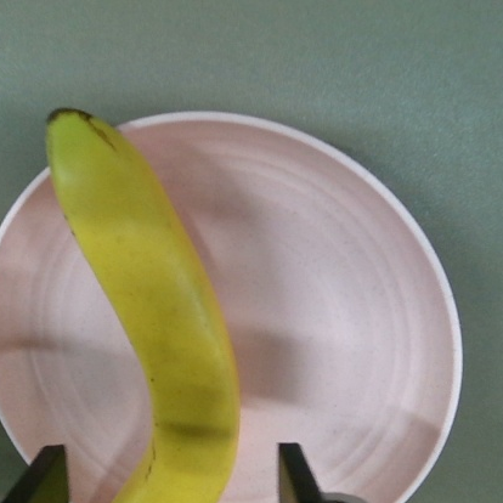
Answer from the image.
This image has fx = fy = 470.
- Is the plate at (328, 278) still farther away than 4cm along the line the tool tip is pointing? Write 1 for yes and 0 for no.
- 0
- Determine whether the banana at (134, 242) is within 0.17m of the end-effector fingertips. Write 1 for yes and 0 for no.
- 1
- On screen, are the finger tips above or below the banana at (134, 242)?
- Below
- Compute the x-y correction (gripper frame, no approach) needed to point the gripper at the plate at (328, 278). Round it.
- Right: 6cm and up: 6cm
